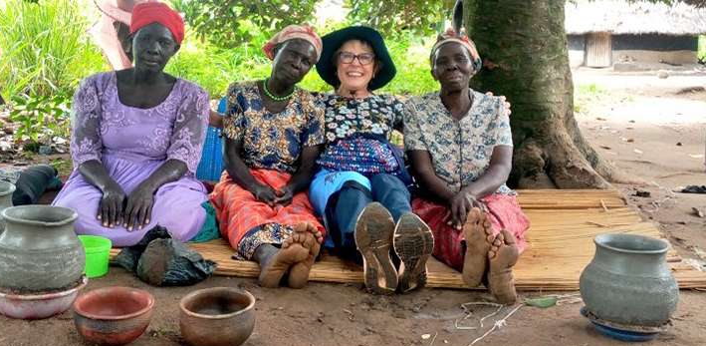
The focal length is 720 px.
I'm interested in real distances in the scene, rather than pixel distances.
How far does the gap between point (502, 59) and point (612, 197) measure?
124 cm

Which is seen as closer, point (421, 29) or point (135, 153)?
point (135, 153)

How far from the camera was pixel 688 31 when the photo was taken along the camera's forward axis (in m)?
20.6

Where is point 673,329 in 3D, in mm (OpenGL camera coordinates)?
(1324, -646, -3023)

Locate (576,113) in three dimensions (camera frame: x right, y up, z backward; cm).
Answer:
(338, 91, -1102)

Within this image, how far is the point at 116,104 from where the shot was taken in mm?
3860

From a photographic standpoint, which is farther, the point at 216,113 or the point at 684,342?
the point at 216,113

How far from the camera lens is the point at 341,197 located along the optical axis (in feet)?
11.9

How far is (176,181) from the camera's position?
3.82 metres

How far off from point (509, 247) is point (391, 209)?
695 mm

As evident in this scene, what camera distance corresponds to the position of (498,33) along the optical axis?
205 inches

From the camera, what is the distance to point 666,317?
2.82 metres

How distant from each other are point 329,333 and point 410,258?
0.54 meters

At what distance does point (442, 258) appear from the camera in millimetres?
3734

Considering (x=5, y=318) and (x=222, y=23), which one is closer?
(x=5, y=318)

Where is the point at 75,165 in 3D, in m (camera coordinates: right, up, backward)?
(-1.51, 0.04, -3.83)

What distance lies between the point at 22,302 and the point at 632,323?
7.71 ft

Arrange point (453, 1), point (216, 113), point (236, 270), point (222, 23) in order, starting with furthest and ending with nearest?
point (453, 1)
point (222, 23)
point (216, 113)
point (236, 270)

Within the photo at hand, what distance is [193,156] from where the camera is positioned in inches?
154

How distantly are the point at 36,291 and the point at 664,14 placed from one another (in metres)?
21.5

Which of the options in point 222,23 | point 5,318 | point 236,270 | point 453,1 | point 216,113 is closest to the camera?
point 5,318

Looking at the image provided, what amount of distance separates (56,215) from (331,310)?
1220mm

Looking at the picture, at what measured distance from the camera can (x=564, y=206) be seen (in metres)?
4.70
